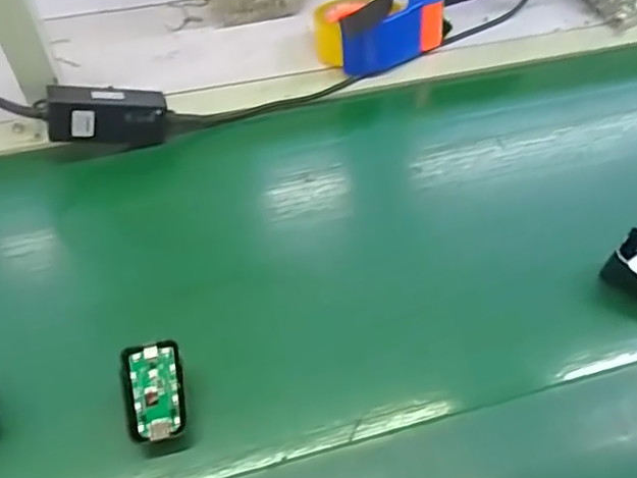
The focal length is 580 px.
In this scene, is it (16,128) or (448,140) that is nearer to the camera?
(16,128)

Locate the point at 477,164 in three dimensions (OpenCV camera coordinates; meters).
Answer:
(0.169, -0.079, 0.616)

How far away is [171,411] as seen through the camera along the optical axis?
407mm

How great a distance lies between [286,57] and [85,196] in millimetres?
299

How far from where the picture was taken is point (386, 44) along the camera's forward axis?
2.301 ft

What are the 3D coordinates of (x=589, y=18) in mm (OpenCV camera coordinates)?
(377, -306, 808)

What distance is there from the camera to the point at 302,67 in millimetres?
714

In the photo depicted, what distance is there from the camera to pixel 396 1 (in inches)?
27.98

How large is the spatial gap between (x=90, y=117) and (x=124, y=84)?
141mm

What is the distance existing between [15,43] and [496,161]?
496 mm

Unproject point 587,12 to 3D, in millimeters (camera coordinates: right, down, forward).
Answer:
(379, -319, 819)

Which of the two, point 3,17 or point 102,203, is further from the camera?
point 102,203

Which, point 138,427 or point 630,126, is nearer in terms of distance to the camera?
point 138,427

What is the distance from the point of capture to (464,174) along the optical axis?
62.2 centimetres

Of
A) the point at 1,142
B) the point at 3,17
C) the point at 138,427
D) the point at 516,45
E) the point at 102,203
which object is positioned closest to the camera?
the point at 138,427

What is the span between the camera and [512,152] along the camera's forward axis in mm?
632

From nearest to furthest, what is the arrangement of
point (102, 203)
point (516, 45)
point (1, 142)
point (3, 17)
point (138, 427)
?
point (138, 427) → point (3, 17) → point (1, 142) → point (102, 203) → point (516, 45)

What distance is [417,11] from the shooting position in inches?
26.98

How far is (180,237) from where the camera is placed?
29.19 inches

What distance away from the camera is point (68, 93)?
0.566 m

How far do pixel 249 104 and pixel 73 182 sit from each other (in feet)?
0.751

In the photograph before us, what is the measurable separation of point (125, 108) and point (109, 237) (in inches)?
7.80

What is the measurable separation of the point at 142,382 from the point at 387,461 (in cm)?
18.2
